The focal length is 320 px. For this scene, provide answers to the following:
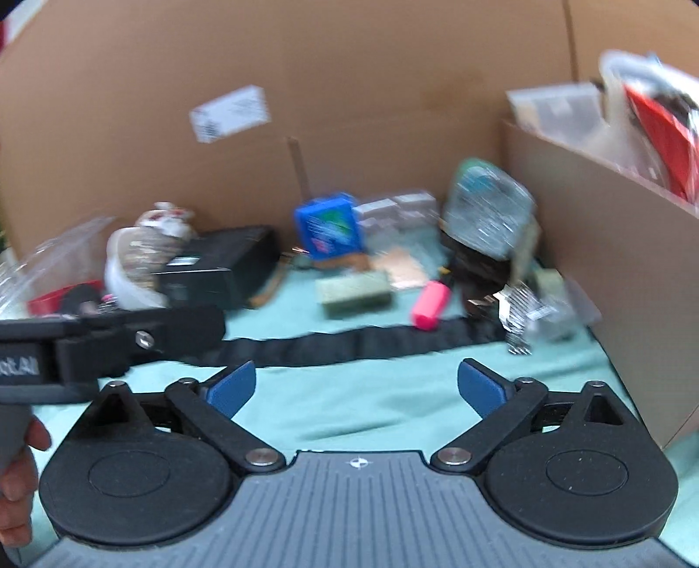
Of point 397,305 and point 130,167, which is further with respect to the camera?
point 130,167

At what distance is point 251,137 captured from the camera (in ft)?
1.00

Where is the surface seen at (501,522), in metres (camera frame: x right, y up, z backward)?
(0.022, -0.038, -0.038)

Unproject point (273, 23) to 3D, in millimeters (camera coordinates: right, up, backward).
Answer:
(-84, 254, -237)

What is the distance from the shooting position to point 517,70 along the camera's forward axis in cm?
26.3

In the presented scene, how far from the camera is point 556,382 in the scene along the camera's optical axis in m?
0.17

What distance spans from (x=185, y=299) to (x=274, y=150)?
0.573ft

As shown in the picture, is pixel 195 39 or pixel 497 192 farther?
pixel 195 39

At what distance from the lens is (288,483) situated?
49 millimetres

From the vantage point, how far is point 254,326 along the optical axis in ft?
0.94

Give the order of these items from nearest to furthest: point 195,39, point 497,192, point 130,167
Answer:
point 497,192, point 195,39, point 130,167

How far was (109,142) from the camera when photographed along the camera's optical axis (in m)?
0.29

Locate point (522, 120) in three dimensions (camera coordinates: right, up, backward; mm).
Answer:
(144, 143, -238)

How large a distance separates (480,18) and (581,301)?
11.28 inches

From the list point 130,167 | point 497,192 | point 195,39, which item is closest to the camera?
point 497,192

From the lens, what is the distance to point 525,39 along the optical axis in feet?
0.79

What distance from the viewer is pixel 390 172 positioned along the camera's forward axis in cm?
33.0

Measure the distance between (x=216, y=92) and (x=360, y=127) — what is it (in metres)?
0.16

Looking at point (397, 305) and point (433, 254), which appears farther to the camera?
point (433, 254)

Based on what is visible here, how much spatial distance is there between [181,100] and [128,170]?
0.12m

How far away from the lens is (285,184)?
1.098ft

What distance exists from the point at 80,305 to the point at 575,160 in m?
0.47

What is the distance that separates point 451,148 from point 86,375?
34.7 centimetres
